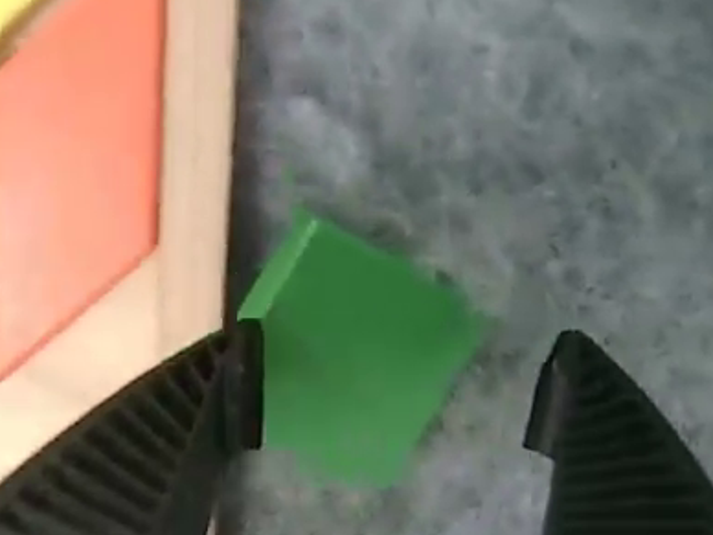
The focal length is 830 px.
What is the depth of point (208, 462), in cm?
10.9
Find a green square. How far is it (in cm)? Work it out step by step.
Position in the image: (361, 344)
Edges: (284, 449), (401, 256)
Size in the image = sqrt((401 - 284)^2 + (449 - 256)^2) = 226 px
Actual size ≈ 3.7 cm
Distance from the camera = focal length * actual size / size in the image = 830 * 3.7 / 226 = 13.6 cm
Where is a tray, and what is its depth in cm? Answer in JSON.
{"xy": [203, 50], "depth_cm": 12.3}
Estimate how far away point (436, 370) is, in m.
0.134
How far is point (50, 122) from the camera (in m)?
0.126
